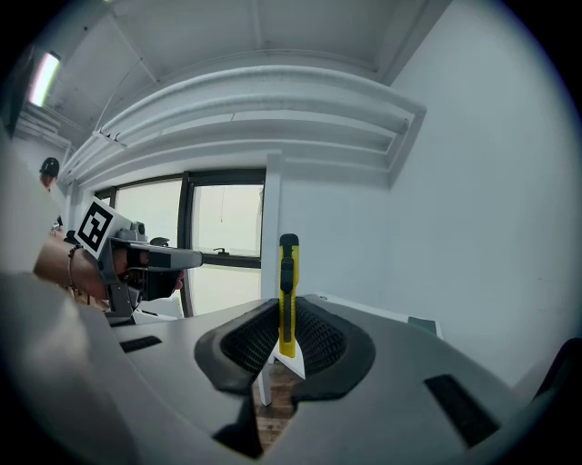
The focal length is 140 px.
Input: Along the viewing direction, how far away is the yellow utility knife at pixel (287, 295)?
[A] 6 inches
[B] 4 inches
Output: [B] 4 inches
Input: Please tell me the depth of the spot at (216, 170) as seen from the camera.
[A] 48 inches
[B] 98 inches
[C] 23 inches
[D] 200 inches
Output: [A] 48 inches
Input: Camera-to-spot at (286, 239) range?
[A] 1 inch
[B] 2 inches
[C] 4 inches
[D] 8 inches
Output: [C] 4 inches
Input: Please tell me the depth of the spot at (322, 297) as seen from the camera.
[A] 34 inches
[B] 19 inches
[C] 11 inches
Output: [A] 34 inches
